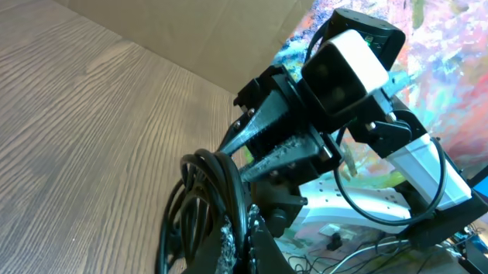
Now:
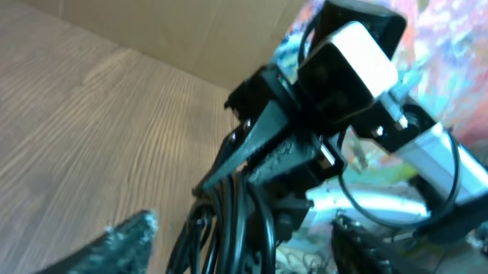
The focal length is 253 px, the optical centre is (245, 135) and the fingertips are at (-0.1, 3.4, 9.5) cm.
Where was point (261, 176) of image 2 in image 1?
[268, 162]
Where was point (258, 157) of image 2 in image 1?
[266, 145]
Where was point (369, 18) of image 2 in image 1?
[372, 30]
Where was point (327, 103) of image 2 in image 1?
[327, 98]
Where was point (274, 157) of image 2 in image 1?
[282, 148]
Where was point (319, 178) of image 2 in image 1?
[318, 171]
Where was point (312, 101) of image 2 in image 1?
[313, 96]
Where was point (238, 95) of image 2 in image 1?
[248, 91]
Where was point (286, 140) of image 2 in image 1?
[292, 136]
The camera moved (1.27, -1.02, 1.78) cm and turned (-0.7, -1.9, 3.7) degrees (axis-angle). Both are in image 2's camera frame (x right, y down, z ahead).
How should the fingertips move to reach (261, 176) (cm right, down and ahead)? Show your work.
Match in image 1: (268, 162)
Lens distortion: small
With the camera's turn undone = (268, 162) rotated by (0.7, 1.9, -3.7) degrees = (278, 157)
Parallax in y = 157 - 176 = -19 px
Pixels from centre = 157 - 135 = 22 px
Depth = (focal length · move down - pixels from centre · move ahead) / parallax = (253 · (-1.02) - 22 · 1.78) / (-19) = (-258.06 - 39.16) / (-19) = -297.22 / (-19) = 15.6 cm
Right of the camera = (x - centre x) · depth / focal length = (261 - 245) · 15.6 / 253 = 1.0 cm
Down from the camera = (y - centre y) · depth / focal length = (176 - 135) · 15.6 / 253 = 2.5 cm
From the fingertips = (right, down, depth) - fingertips = (1.0, 2.5, 15.6) - (-0.1, 3.4, 9.5) = (1.1, -0.9, 6.1) cm
Between the fingers? no
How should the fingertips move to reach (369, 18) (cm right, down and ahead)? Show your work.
Match in image 1: (372, 30)
Lens distortion: small
With the camera's turn undone = (372, 30) rotated by (0.7, 1.9, -3.7) degrees = (376, 16)
Parallax in x = 376 - 369 = 7 px, too small to triangulate
Depth ≈ 19.1 cm
Right of the camera ≈ 9.5 cm
Down from the camera ≈ -9.0 cm
From the fingertips = (right, down, depth) - fingertips = (9.5, -9.0, 19.1) - (-0.1, 3.4, 9.5) = (9.6, -12.4, 9.6) cm
Between the fingers? no
